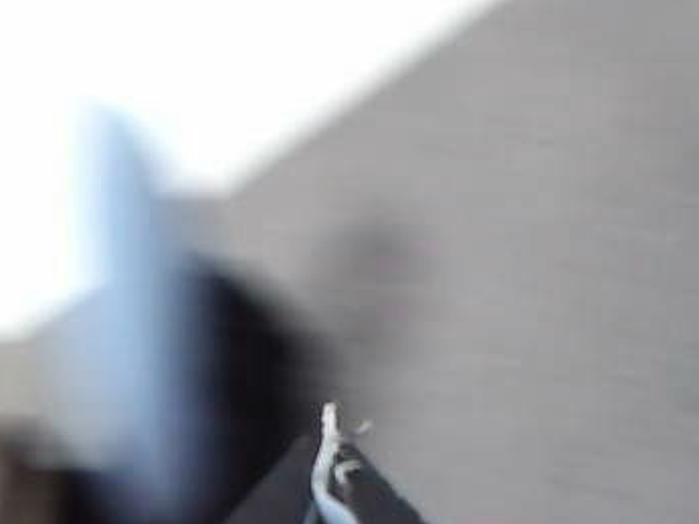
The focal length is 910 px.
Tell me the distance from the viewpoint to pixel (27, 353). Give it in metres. Roughly 0.814 metres from the viewpoint.
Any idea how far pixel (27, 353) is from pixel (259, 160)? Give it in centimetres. Roughly 27.2 centimetres.
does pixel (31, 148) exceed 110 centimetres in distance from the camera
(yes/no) no
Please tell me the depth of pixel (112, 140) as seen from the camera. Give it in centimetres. 36.7 centimetres or so.
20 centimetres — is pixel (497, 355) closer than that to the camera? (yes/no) no
